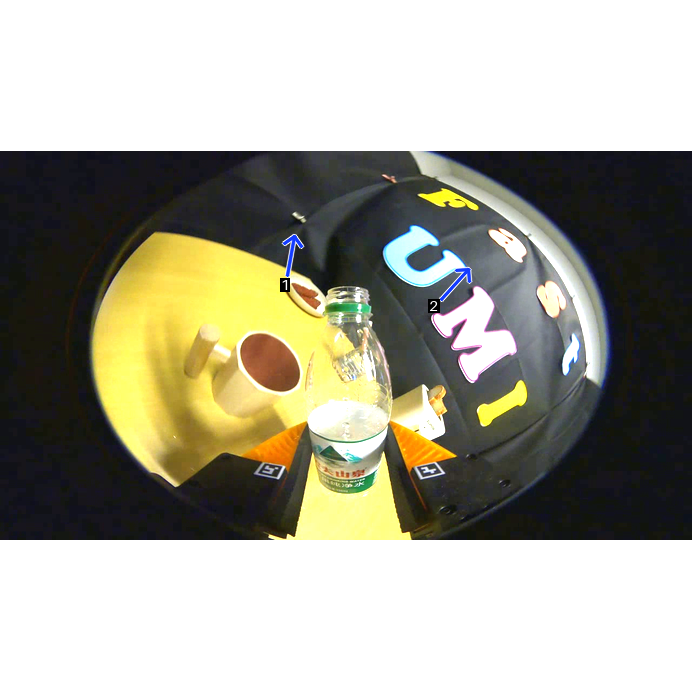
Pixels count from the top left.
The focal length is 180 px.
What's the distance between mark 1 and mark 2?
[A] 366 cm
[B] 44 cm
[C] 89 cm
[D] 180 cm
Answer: C
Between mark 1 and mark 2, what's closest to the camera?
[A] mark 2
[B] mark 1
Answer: A
